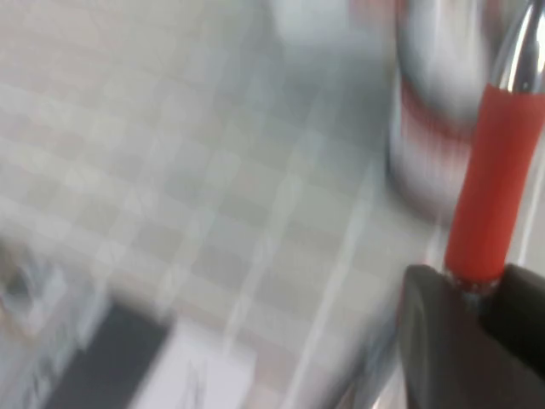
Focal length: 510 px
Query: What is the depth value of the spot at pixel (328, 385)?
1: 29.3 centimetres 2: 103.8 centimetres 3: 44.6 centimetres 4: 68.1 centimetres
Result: 1
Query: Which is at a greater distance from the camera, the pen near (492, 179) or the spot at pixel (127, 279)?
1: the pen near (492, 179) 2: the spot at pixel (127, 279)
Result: 2
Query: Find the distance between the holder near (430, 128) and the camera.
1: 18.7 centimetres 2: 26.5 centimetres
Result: 2
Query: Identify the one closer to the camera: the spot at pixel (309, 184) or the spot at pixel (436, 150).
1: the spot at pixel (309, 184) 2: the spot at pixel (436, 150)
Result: 2
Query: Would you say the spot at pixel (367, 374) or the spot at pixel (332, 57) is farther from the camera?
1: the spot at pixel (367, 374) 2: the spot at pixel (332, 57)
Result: 2
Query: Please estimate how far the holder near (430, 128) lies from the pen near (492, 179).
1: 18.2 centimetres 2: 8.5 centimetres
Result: 1
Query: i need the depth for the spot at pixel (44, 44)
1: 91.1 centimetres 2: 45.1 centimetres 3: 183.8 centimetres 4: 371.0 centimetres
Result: 2
